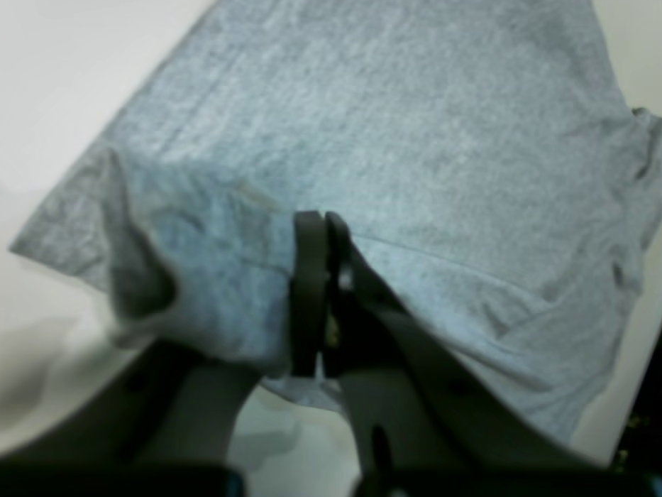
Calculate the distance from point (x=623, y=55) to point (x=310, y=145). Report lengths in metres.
0.411
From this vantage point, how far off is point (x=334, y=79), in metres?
0.211
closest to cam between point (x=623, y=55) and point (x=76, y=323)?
point (x=76, y=323)
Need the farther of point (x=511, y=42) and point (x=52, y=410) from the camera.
point (x=511, y=42)
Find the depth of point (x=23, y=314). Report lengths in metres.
0.147
